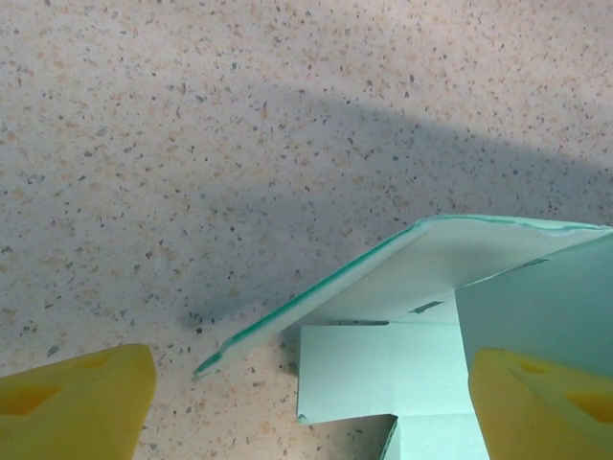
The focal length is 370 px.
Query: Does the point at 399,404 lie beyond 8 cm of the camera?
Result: yes
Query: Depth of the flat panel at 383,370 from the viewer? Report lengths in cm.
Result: The flat panel at 383,370 sits about 16.0 cm away.
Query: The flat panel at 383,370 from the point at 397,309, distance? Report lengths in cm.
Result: It comes to 3.4 cm.
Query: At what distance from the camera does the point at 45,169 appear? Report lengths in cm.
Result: 15.7 cm, roughly.
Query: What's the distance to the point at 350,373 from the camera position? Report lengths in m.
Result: 0.155 m.
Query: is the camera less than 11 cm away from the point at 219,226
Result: no
